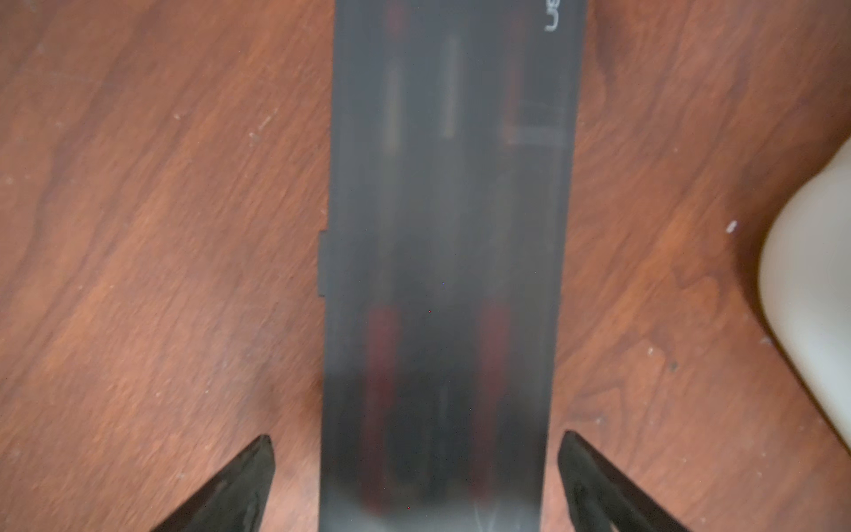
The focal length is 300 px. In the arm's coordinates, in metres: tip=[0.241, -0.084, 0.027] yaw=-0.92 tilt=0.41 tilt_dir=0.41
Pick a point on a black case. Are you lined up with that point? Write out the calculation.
Black case: pixel (432, 69)
Going straight down, the gripper lands at: (413, 406)
Gap right in the image ≈ 0.007 m
Gap up in the image ≈ 0.115 m
Image right, in the arm's axes = (cos(yaw), sin(yaw)) = (cos(-0.92), sin(-0.92)) = (0.606, -0.796)
Image up, in the arm's axes = (-sin(yaw), cos(yaw)) = (0.796, 0.606)
Move = gap right × image right + gap up × image up = 0.007 × (0.606, -0.796) + 0.115 × (0.796, 0.606) = (0.096, 0.064) m
Target = tip + move = (0.241, -0.084) + (0.096, 0.064) = (0.337, -0.020) m
Length of the move = √(0.096² + 0.064²) = 0.115 m
Lined up (within 0.02 m)? 0.115 ≥ 0.02, so no
